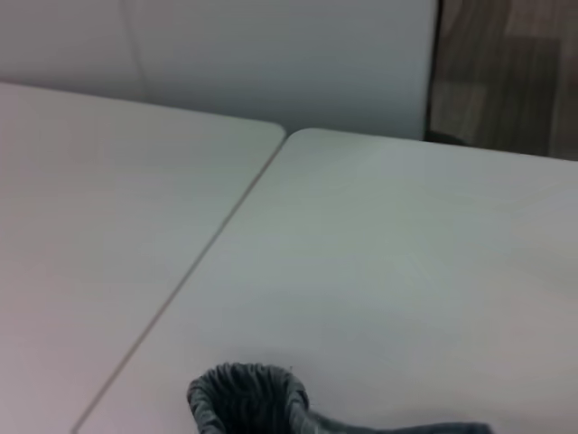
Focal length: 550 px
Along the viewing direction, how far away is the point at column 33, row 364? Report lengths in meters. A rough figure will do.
0.46
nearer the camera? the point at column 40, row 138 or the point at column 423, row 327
point at column 423, row 327
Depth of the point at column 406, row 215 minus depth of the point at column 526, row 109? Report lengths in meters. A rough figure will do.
-1.16
